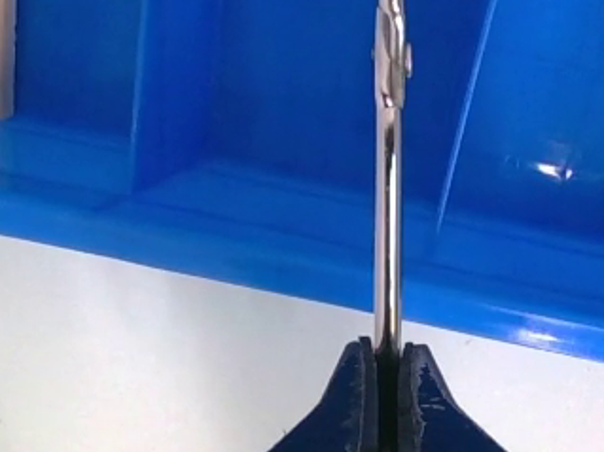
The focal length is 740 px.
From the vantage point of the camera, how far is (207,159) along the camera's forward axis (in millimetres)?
252

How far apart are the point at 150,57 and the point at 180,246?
0.053 metres

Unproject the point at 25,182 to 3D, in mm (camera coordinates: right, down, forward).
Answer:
(-69, -11, 199)

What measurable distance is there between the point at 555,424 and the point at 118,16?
0.683 ft

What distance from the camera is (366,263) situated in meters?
0.180

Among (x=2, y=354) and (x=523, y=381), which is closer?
(x=523, y=381)

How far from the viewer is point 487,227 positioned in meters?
0.231

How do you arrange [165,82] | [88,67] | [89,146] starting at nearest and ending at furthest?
[165,82] → [89,146] → [88,67]

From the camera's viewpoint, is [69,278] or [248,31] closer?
[248,31]

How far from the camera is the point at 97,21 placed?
0.258 m

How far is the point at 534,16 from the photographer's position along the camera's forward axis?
8.98 inches

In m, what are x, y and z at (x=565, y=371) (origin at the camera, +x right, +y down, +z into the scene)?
(0.095, 0.053, 0.255)

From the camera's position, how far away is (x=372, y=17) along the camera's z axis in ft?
0.782

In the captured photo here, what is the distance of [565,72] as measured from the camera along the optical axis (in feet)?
0.755

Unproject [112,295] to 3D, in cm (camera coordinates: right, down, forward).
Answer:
(-6.9, 2.6, 28.3)

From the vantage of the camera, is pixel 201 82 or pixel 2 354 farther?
pixel 2 354

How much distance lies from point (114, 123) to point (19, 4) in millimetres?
47

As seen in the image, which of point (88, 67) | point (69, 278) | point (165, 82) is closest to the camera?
point (165, 82)

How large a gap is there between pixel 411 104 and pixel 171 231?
0.325ft

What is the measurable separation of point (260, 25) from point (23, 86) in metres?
0.085

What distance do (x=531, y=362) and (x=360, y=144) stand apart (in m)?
0.099

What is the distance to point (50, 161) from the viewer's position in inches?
8.62

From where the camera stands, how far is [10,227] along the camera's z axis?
190mm
